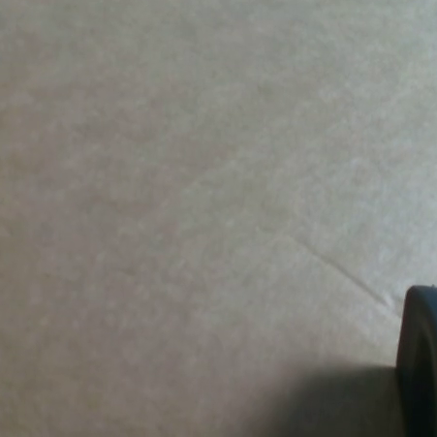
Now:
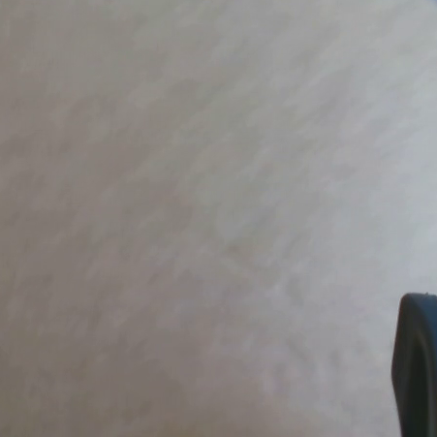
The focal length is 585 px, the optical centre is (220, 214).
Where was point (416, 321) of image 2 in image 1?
on the gripper
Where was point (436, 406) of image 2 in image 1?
on the gripper
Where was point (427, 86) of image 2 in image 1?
out of view
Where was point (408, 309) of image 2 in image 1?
on the gripper
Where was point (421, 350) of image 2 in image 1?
on the gripper
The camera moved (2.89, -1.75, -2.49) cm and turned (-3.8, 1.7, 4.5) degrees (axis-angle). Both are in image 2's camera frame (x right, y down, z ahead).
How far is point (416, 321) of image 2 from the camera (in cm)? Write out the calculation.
Same point in image 1: it moves with the camera, so can't triangulate
Depth ≈ 10.5 cm
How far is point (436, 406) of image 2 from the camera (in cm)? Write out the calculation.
Same point in image 1: it moves with the camera, so can't triangulate
Depth ≈ 7.7 cm
